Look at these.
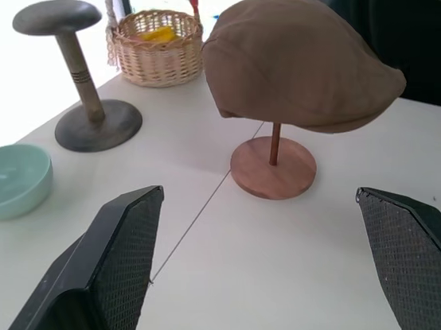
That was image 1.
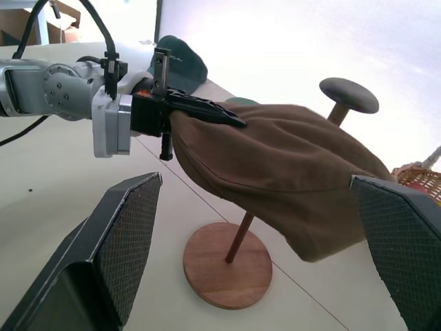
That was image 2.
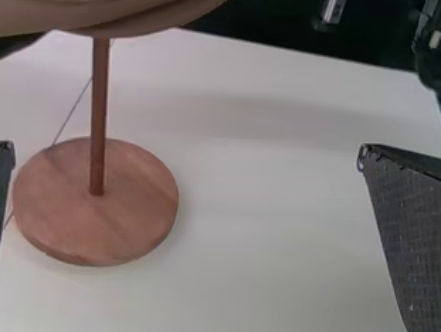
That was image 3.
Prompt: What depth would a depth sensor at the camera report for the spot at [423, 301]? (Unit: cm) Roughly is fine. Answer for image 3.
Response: 9

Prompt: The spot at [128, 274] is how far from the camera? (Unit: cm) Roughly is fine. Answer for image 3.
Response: 41

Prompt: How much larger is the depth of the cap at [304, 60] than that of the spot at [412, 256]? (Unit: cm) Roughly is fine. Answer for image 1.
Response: 23

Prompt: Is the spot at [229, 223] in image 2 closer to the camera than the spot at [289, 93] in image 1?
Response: No.

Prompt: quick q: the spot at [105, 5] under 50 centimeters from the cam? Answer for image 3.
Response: Yes.

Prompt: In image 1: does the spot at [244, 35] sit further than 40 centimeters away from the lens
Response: No.

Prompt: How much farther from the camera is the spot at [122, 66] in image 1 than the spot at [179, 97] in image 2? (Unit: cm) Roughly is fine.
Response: 42

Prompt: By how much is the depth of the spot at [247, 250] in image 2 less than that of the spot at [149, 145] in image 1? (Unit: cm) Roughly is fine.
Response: 11

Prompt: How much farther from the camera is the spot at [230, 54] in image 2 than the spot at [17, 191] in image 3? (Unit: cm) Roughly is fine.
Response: 48

